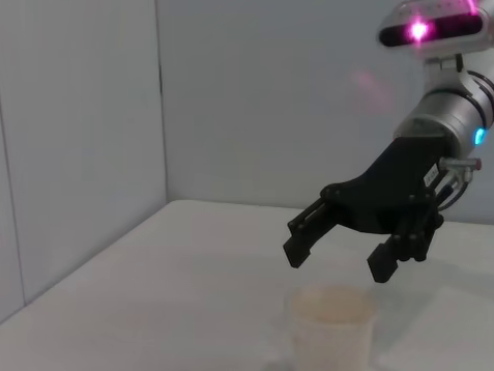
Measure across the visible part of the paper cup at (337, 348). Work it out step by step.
Real size: about 6.1 cm
Endpoints: (292, 348), (371, 348)
Size in the image = 371 - 292 = 79 px
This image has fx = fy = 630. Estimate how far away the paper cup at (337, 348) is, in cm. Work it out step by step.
Depth = focal length * real size / size in the image = 630 * 6.1 / 79 = 48.6 cm
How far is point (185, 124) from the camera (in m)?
1.028
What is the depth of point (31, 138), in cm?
70.8
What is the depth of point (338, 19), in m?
0.906
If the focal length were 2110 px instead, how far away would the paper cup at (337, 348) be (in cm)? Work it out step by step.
Depth = focal length * real size / size in the image = 2110 * 6.1 / 79 = 162.9 cm
